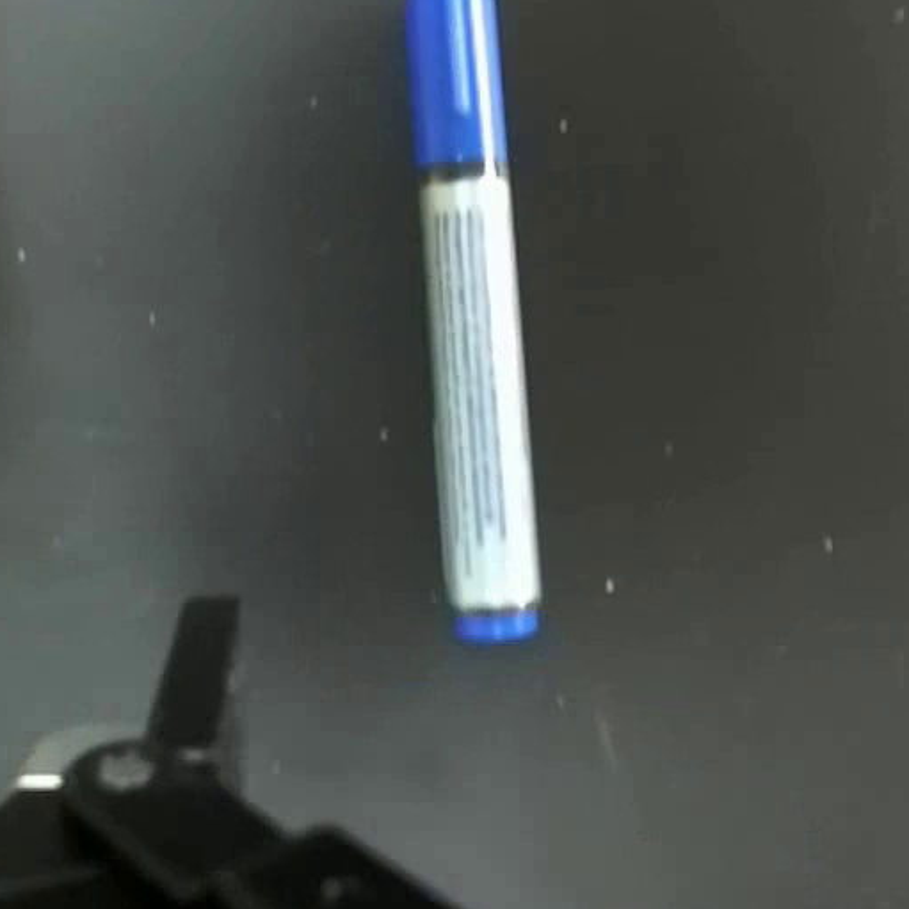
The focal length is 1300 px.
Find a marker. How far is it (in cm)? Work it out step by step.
Position in the image: (486, 509)
Endpoints: (429, 309), (517, 303)
Span in pixels = sqrt((517 - 429)**2 + (309 - 303)**2) = 88 px
Real span ~ 1.7 cm
Depth = focal length * real span / span in pixels = 1300 * 1.7 / 88 = 25.1 cm
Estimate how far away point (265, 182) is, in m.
0.260
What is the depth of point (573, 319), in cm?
26.3
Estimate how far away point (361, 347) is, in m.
0.263
